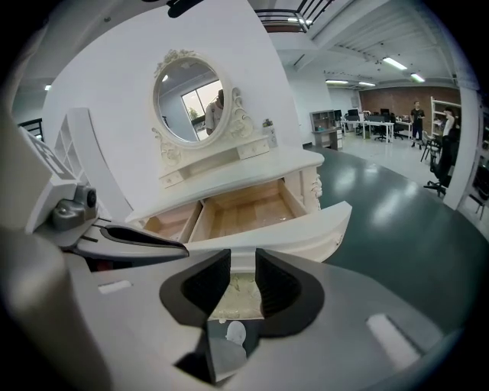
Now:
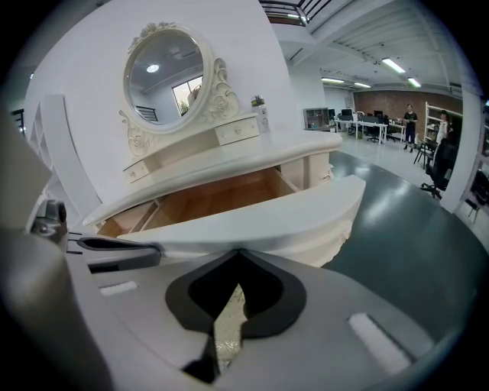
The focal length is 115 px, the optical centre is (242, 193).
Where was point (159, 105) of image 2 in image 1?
[169, 112]
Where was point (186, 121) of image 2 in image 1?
[212, 140]
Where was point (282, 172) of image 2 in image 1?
[285, 183]
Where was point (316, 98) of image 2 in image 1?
[322, 100]
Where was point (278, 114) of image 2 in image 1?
[284, 131]
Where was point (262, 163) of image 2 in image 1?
[273, 178]
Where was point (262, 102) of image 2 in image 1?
[271, 124]
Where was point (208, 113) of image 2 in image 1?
[229, 133]
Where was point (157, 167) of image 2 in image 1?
[188, 175]
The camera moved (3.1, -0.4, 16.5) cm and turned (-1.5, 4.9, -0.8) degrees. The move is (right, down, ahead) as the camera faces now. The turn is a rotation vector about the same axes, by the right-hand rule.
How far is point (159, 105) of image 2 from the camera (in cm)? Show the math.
In image 1: (169, 112)
Lens distortion: too large to triangulate
Depth by eye ≈ 322.7 cm
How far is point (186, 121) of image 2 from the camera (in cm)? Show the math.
In image 1: (212, 140)
Lens distortion: too large to triangulate
Depth by eye ≈ 47.1 cm
